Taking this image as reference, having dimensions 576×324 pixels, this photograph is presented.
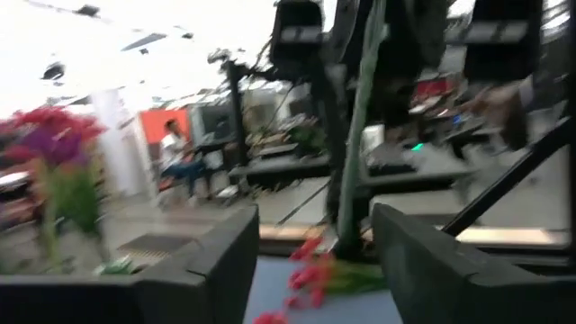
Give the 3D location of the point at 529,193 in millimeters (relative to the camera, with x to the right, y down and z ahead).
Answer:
(2336, 285, 2817)

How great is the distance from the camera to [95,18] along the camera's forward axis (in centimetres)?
263.8

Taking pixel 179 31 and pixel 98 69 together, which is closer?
pixel 179 31

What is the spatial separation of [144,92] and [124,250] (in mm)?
2725

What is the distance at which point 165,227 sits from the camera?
380.8cm

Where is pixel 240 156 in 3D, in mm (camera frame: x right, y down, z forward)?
(-188, -33, 1102)

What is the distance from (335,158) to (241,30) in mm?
3972

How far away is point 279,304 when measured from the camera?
0.478m

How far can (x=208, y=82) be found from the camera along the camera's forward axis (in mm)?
4759

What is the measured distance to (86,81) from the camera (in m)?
4.468

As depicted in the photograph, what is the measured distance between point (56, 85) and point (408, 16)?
555.4cm

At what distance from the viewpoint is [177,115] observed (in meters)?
4.812

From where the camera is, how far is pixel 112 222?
4.339 m

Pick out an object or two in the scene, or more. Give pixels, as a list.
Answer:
- stem [355, 117]

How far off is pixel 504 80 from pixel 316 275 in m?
0.407

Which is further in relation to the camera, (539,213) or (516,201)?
(516,201)

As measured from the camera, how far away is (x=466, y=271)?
6.0 centimetres
